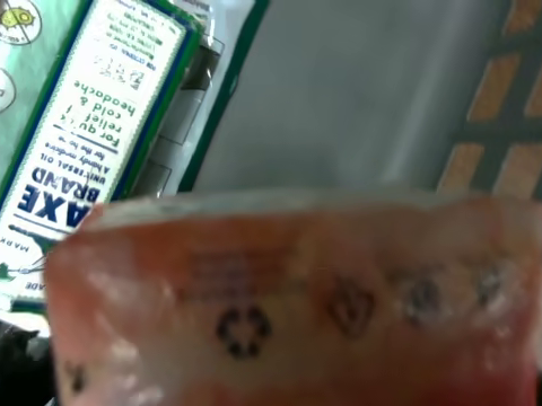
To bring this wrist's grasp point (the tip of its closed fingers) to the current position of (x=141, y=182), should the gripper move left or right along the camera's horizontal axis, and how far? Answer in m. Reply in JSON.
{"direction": "left", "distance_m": 0.041}

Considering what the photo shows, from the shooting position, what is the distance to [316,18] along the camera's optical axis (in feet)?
0.469

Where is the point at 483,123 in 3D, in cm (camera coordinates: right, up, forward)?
(7.9, 3.0, 13.6)

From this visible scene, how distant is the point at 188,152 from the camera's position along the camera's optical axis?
0.129m

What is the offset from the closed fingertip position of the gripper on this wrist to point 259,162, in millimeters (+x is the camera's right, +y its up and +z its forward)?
(-3, 50, 48)

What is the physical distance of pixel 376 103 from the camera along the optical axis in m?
0.151

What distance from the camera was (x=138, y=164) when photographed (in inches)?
4.00

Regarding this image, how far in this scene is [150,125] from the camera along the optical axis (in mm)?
101

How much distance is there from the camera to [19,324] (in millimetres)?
97

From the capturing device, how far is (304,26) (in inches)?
5.59

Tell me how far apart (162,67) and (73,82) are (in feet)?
0.074

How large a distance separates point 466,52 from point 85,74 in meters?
0.142

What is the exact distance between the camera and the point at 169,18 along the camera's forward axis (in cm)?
9.7

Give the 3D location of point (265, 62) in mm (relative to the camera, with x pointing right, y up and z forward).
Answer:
(-2, 54, 140)

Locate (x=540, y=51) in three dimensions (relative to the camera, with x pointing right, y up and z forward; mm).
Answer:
(93, 52, 126)

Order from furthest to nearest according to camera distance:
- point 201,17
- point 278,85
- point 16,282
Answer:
point 278,85, point 201,17, point 16,282

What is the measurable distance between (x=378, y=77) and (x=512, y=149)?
0.057 meters

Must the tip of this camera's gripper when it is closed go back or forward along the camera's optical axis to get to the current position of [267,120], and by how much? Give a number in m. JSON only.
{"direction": "forward", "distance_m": 0.047}

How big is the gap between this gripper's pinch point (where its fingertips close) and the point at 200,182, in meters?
0.064

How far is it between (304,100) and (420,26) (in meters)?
0.059

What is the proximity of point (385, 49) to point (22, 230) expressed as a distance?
14.3cm

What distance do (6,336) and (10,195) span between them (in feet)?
0.177

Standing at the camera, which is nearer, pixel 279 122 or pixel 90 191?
pixel 90 191

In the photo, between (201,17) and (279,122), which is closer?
(201,17)

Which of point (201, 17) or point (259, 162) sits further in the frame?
point (259, 162)

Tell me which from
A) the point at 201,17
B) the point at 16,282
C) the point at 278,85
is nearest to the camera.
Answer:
the point at 16,282

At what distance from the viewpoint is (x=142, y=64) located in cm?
9.6
